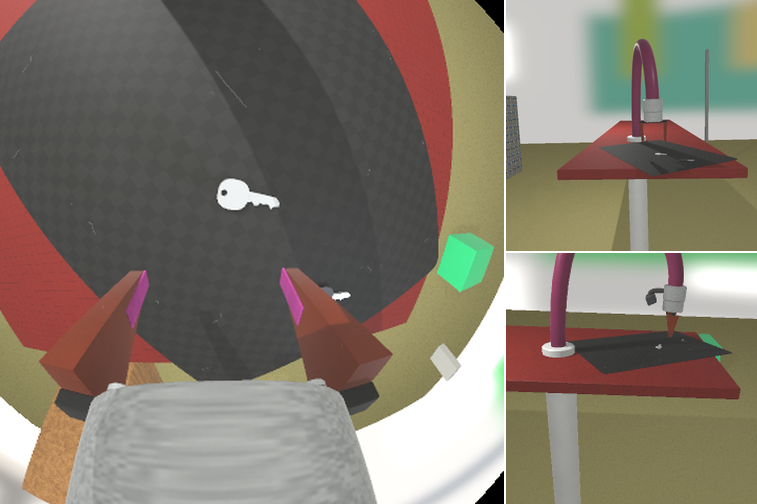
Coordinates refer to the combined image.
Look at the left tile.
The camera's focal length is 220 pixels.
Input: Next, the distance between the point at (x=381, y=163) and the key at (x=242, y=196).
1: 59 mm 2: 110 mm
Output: 2
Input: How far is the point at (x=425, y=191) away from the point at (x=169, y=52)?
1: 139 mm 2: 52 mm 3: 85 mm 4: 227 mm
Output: 4
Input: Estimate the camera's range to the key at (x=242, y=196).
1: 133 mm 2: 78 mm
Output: 1
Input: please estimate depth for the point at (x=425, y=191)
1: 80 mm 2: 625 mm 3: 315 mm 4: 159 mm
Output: 4
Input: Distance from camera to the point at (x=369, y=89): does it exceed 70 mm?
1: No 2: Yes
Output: 2
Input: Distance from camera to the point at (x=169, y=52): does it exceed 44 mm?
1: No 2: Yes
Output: 2
